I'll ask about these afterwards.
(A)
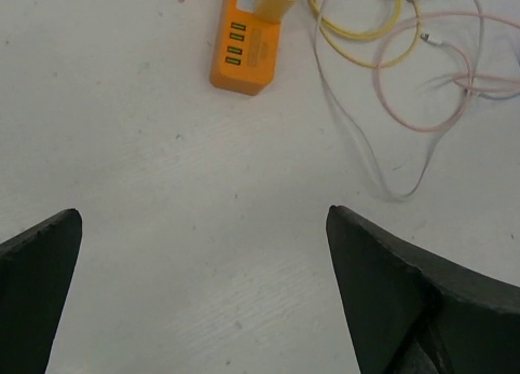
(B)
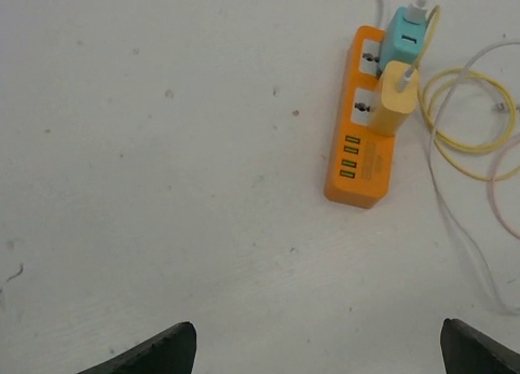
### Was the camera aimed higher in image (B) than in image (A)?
yes

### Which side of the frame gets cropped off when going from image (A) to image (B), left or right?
right

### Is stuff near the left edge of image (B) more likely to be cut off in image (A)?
yes

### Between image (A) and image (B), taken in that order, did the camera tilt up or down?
up

